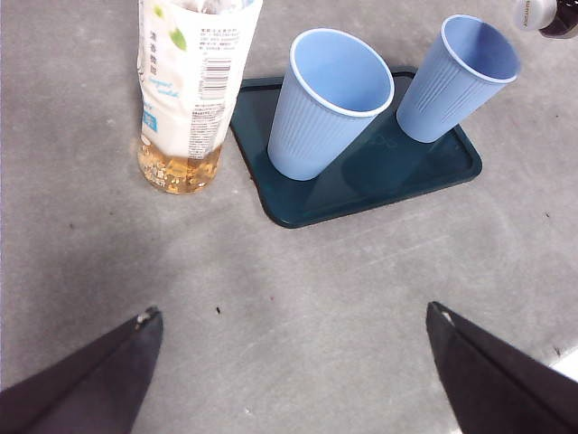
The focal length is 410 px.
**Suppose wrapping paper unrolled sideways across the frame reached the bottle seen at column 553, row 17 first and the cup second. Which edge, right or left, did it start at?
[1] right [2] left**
1

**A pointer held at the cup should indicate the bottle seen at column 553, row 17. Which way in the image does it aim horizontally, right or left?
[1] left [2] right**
2

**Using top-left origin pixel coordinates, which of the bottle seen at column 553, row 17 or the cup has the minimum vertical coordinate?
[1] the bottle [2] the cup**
1

